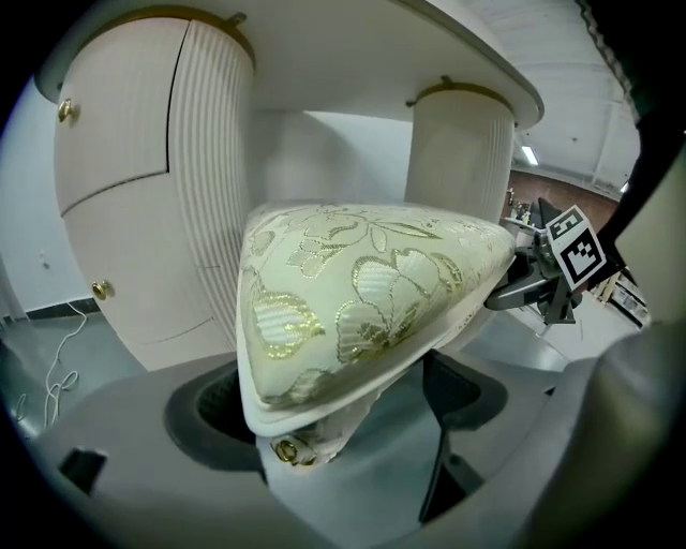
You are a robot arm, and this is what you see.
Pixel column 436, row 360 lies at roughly 0.083 m from the camera.
